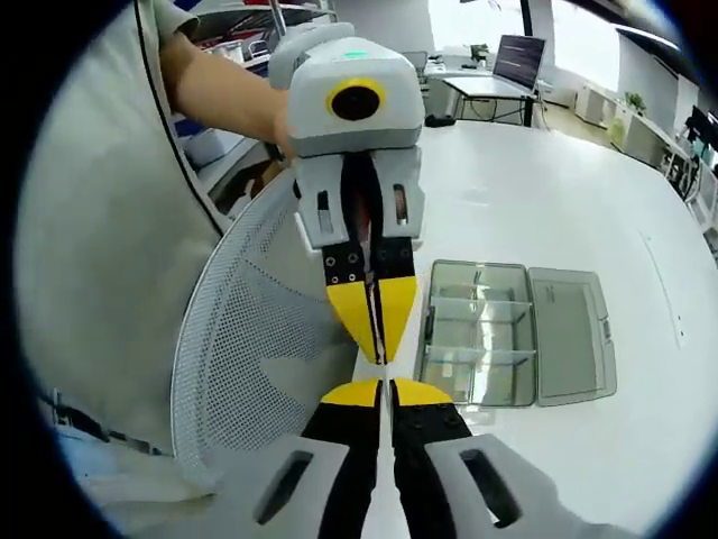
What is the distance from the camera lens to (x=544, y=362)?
0.189m

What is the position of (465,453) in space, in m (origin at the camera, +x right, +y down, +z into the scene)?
(0.024, 0.050, 0.048)

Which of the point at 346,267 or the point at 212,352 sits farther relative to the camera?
the point at 212,352

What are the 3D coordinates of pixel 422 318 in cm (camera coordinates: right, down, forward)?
(5.5, 5.6, 28.5)

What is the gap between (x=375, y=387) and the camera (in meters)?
0.094

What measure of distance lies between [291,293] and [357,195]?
17.1 cm

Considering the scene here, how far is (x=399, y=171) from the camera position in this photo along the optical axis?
132 mm

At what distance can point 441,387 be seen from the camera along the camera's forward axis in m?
0.229

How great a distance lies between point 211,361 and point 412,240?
0.199m

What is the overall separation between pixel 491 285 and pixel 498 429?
0.591ft

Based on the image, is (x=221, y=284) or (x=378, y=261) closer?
(x=378, y=261)

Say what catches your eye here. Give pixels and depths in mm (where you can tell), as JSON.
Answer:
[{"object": "clear fixture", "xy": [477, 334]}, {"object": "white bench", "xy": [539, 202], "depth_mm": 360}, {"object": "mesh chair", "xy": [252, 359]}]

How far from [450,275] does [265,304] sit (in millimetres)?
222

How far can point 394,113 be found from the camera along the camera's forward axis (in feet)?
0.321

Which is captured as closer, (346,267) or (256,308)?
(346,267)

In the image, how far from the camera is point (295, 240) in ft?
0.924

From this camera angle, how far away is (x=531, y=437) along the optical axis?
0.557ft

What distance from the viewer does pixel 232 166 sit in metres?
1.070
